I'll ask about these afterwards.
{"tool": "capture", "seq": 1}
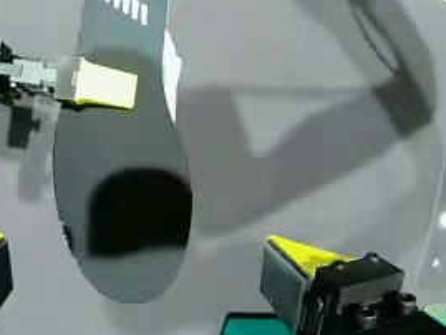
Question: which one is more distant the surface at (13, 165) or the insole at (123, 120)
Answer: I'd go with the surface at (13, 165).

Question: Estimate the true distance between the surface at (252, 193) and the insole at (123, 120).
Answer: I'd say 29.8 cm.

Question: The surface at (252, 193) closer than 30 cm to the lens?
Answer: No

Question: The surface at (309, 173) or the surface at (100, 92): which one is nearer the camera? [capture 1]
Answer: The surface at (100, 92), by the look of it.

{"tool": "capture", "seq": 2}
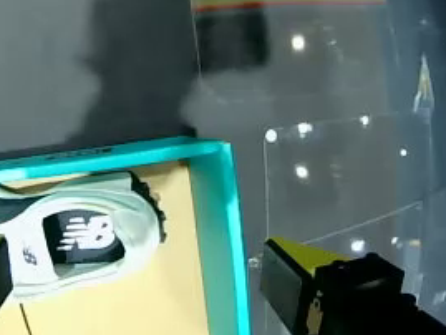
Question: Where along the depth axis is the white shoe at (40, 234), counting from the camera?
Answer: Around 24.2 cm.

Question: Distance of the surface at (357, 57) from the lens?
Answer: The surface at (357, 57) sits about 42.3 cm away.

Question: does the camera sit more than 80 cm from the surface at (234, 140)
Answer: No

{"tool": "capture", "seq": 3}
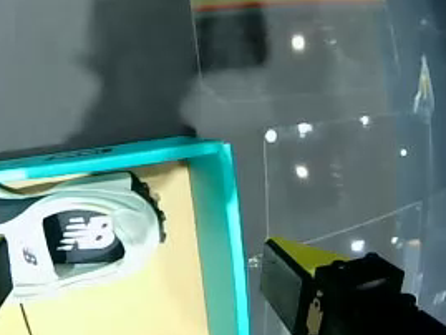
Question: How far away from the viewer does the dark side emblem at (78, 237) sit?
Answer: 29.7 cm, roughly.

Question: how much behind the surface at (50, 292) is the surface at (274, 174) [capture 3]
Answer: Just about 15.6 cm.

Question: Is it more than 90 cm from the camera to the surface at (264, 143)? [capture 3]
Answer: No

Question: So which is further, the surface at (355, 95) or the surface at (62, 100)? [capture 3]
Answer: Looks like the surface at (355, 95).

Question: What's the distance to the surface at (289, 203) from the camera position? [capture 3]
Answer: About 41.4 cm.

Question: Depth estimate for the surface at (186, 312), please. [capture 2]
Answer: The depth is 39.0 cm.

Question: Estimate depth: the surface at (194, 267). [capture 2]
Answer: 38.8 cm from the camera.

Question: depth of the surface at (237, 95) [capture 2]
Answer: 38.1 cm.

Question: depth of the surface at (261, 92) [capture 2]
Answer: Maybe 38.8 cm.

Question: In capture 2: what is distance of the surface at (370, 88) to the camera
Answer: I'd estimate 43.3 cm.

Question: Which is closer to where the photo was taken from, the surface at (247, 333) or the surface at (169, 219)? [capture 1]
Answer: It's the surface at (169, 219).

